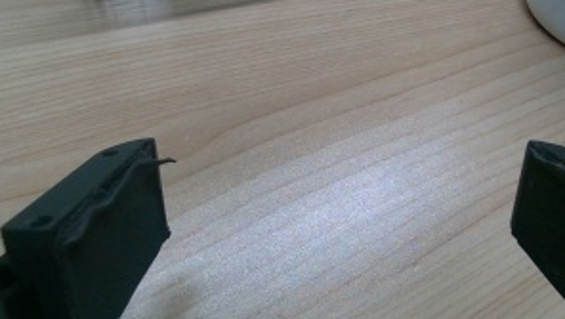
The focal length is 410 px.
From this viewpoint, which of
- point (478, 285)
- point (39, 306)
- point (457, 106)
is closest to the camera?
point (39, 306)

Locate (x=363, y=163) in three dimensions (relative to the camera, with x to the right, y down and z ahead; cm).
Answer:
(3.1, 0.1, 15.8)

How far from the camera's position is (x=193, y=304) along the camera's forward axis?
12.3 cm

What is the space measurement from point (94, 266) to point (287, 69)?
4.98 inches

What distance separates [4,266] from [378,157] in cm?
12.5

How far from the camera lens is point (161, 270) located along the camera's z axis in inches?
5.02

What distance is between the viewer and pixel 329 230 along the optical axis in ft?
0.46

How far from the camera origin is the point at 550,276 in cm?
8.2

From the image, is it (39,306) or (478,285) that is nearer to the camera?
(39,306)

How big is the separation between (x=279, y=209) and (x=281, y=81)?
0.06 meters

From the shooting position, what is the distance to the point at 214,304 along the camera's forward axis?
12.4 cm

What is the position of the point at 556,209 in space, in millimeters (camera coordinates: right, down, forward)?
(55, 10, 79)

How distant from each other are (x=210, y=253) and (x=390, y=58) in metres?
0.12

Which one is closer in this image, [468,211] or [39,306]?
[39,306]

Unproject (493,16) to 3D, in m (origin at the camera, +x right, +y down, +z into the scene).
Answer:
(0.117, -0.079, 0.221)

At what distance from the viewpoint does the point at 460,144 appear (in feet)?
0.55

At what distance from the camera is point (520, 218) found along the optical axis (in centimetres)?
9.0

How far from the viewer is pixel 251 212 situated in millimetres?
141

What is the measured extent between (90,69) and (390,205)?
0.13 metres

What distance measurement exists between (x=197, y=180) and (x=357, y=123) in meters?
0.07

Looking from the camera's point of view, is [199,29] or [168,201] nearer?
[168,201]

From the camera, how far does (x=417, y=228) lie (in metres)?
0.14

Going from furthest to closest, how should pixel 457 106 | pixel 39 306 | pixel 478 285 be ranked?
pixel 457 106
pixel 478 285
pixel 39 306
